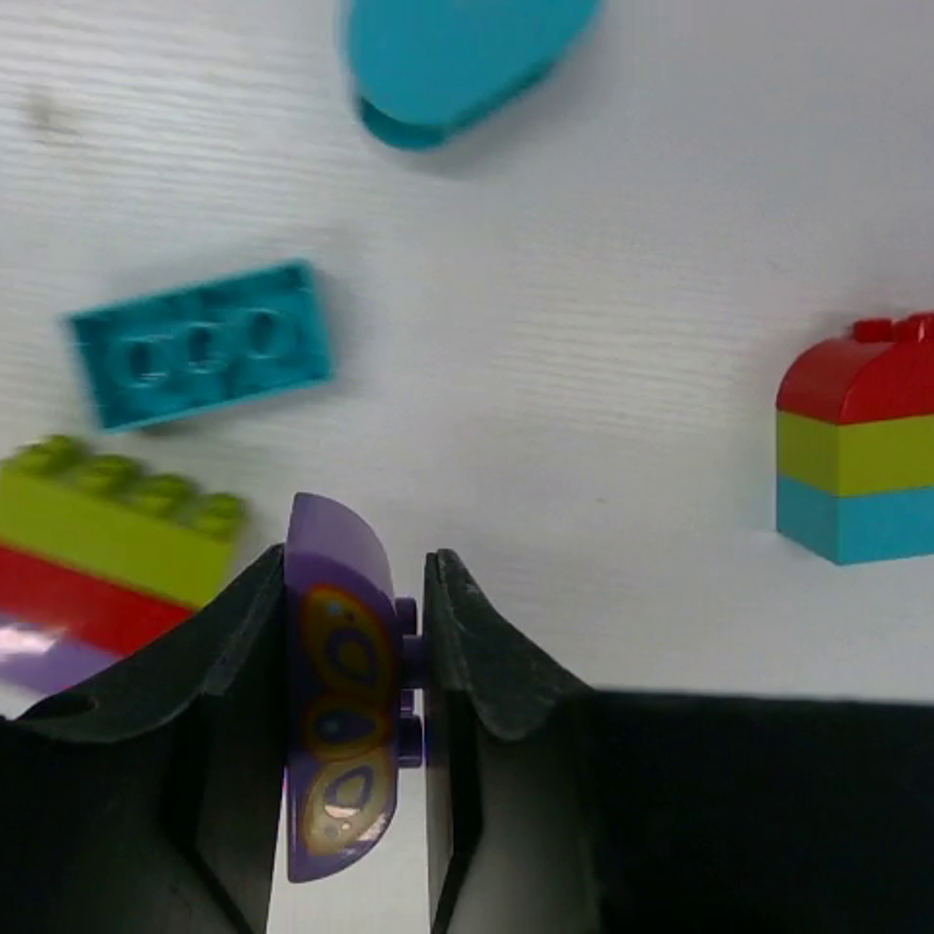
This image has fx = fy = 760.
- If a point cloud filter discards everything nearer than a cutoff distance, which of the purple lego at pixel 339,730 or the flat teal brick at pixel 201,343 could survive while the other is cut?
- the flat teal brick
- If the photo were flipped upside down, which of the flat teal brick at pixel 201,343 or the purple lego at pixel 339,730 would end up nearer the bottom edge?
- the flat teal brick
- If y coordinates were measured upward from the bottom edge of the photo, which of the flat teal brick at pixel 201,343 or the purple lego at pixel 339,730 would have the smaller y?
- the purple lego
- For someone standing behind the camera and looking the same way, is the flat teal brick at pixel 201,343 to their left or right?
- left
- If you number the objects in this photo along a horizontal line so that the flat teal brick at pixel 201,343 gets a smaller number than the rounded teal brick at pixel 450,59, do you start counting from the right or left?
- left
